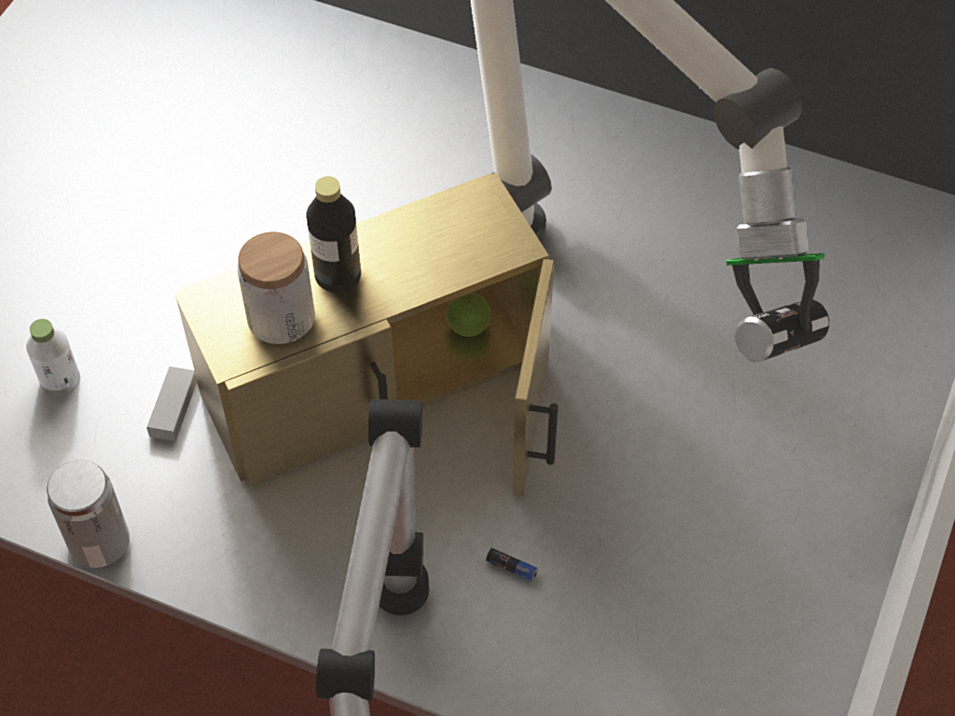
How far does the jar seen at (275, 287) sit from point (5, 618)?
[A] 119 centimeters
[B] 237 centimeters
A
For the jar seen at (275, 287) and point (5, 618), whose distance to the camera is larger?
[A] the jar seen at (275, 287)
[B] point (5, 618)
B
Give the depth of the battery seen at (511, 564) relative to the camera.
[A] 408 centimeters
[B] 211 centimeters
B
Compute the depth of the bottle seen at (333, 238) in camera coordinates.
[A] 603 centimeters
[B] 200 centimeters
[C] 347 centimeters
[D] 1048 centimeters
B
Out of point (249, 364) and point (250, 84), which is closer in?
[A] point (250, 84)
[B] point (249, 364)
B
